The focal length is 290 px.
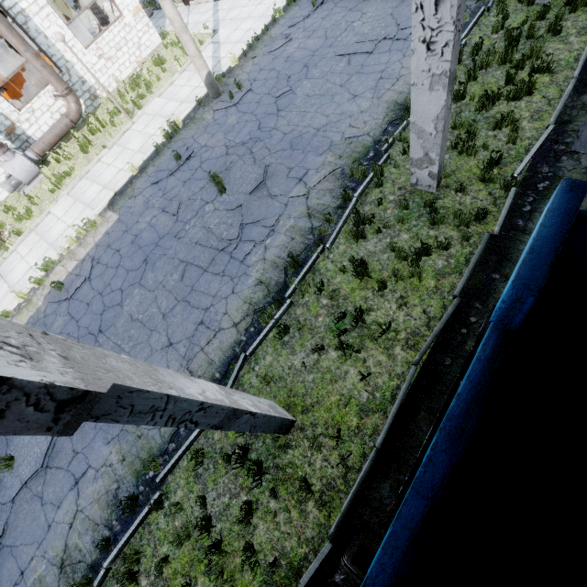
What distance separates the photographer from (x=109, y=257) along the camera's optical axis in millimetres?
9586

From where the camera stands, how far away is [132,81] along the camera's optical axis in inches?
586

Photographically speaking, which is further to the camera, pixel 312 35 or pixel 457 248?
pixel 312 35

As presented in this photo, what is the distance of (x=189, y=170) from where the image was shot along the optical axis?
1026 centimetres

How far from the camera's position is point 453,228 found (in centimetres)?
609

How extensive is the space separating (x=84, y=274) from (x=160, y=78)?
11.2m

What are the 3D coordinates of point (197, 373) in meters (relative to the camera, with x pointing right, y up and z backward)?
(-2.15, -1.80, -6.60)

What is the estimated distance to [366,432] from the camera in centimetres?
501

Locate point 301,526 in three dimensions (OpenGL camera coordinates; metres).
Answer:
(0.13, -3.75, -4.74)

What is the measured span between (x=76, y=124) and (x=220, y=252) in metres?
13.3

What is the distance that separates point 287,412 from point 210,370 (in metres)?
2.05

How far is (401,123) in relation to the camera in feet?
25.9

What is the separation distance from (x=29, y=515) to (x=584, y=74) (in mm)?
15827

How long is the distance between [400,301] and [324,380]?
2.07m

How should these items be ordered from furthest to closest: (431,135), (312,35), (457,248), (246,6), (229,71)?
(246,6)
(229,71)
(312,35)
(457,248)
(431,135)

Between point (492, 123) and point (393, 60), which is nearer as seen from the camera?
point (492, 123)

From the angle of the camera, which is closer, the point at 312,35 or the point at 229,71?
the point at 312,35

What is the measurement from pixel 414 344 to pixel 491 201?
3.49m

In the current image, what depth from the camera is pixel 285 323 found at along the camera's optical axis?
6.42 m

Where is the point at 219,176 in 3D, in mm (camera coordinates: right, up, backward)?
(-2305, 3651, -9164)

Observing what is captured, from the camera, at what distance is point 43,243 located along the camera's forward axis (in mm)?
11375

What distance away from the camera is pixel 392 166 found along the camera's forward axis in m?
7.35

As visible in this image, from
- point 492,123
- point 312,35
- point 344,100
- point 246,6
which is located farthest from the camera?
point 246,6
